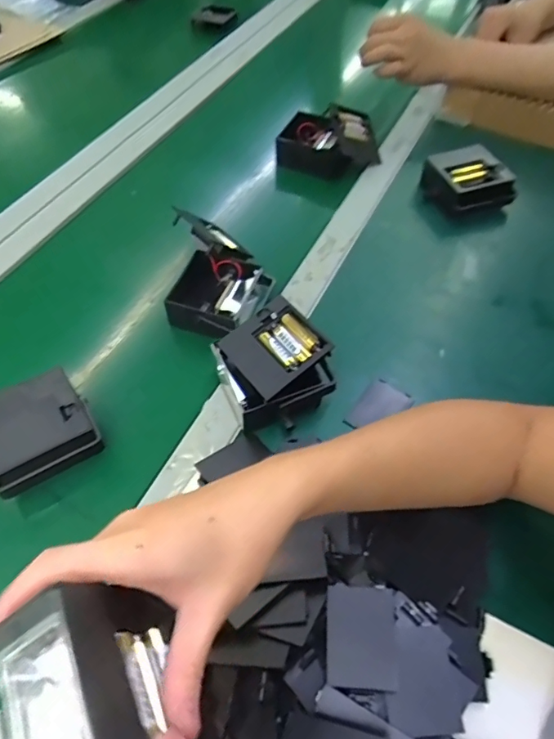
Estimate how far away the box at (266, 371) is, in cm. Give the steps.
Edge pixels: (236, 416), (332, 344)
Physical size ≈ 11.1 cm
Size in pixels = sqrt((332 - 236)^2 + (416 - 344)^2) = 120 px
Focal length ≈ 500 px
Depth = focal length * physical size / size in pixels = 500 * 11.1 / 120 = 46.2 cm
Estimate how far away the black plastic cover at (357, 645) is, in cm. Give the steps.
Edge pixels: (362, 587), (361, 689)
Physical size ≈ 7.0 cm
Size in pixels = sqrt((362 - 361)^2 + (689 - 587)^2) = 102 px
Depth = focal length * physical size / size in pixels = 500 * 7.0 / 102 = 34.3 cm
